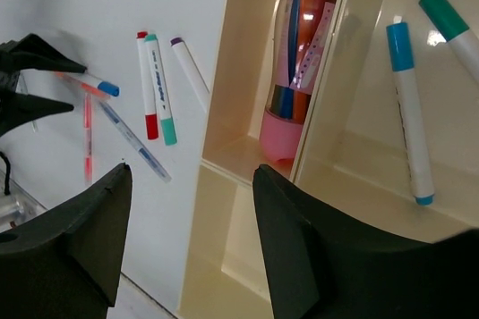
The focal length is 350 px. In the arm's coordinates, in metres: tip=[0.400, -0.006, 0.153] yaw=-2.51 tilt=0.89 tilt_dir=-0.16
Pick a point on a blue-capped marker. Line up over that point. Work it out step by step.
Blue-capped marker: pixel (398, 31)
Spot straight below the gripper: (332, 105)
Gap right in the image ≈ 0.041 m
Gap up in the image ≈ 0.056 m
Image right, in the arm's axes = (cos(yaw), sin(yaw)) = (cos(-2.51), sin(-2.51)) = (-0.807, -0.590)
Image up, in the arm's axes = (-sin(yaw), cos(yaw)) = (0.590, -0.807)
Move = gap right × image right + gap up × image up = 0.041 × (-0.807, -0.590) + 0.056 × (0.590, -0.807) = (0.000, -0.069) m
Goal = tip + move = (0.400, -0.006) + (0.000, -0.069) = (0.400, -0.075) m
Distance to move = √(0.000² + (-0.069)²) = 0.069 m
Lined up already (within 0.02 m)? 0.069 ≥ 0.02, so no
